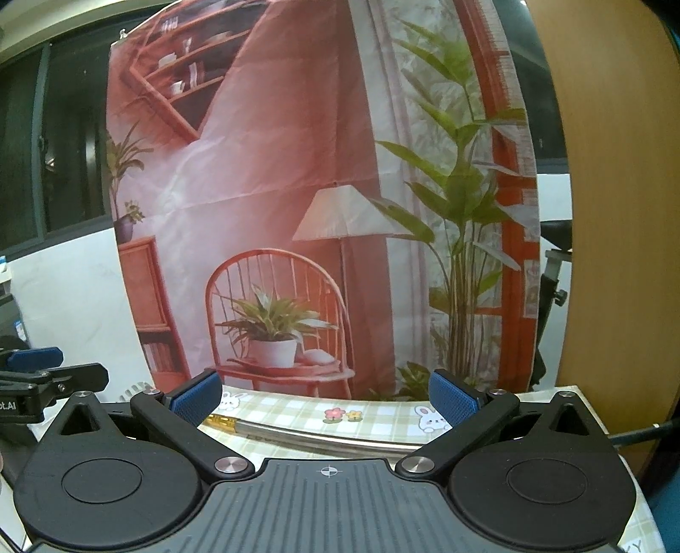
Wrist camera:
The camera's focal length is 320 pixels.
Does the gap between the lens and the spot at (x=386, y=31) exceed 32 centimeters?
Yes

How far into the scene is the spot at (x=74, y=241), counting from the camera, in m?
1.104 meters

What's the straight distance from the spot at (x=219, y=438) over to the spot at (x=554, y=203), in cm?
135.2 centimeters

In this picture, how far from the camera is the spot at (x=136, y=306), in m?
0.930 meters

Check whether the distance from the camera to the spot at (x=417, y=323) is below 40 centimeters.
No

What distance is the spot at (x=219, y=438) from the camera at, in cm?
56.0 centimeters

